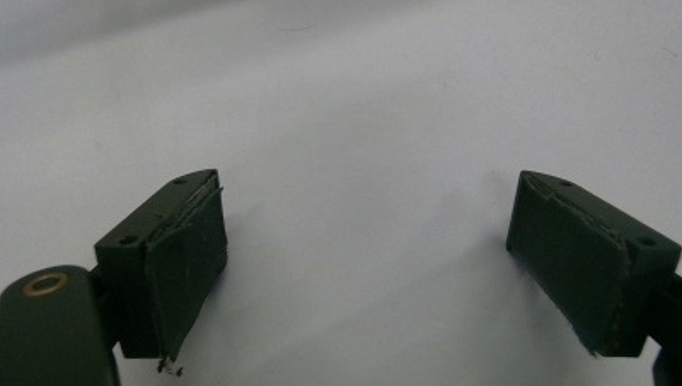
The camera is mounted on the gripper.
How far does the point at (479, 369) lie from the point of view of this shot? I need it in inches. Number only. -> 4
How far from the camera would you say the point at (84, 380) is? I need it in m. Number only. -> 0.04
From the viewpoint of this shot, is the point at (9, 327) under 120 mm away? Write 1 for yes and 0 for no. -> 1
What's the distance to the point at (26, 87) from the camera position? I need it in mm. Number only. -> 132
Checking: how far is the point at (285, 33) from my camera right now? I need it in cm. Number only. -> 15
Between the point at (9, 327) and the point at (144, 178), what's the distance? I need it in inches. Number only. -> 3
